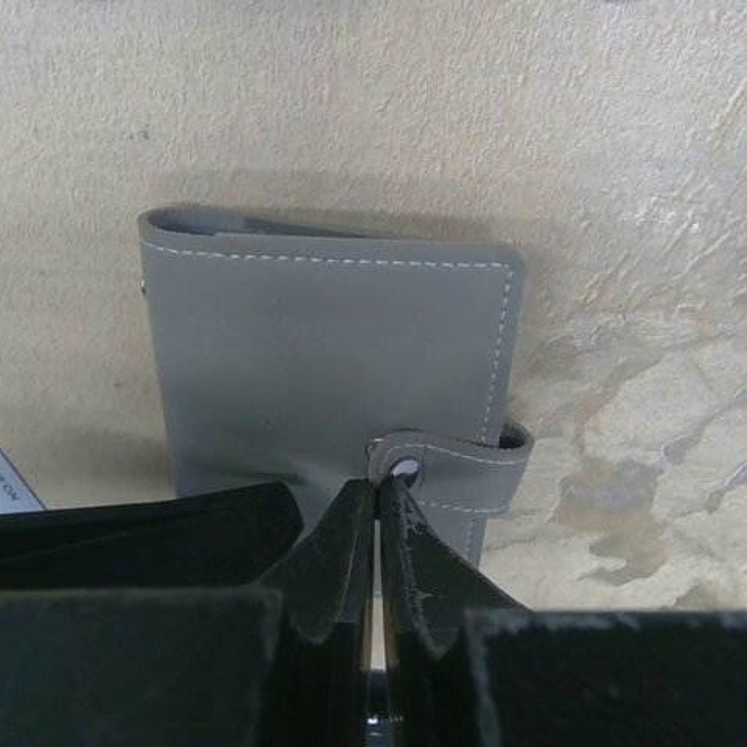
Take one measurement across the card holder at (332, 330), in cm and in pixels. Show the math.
Physical size ≈ 7.5 cm
Edge pixels: (156, 362), (503, 404)
Size in pixels = √((503 - 156)² + (404 - 362)²) = 350 px
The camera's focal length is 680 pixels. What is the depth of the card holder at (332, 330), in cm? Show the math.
Distance from the camera = focal length · physical size / size in pixels = 680 · 7.5 / 350 = 14.6 cm
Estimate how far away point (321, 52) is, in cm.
12.2
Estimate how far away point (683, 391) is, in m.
0.157
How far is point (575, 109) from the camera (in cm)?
12.4
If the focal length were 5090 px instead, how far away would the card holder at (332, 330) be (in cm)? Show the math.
Distance from the camera = focal length · physical size / size in pixels = 5090 · 7.5 / 350 = 109.1 cm
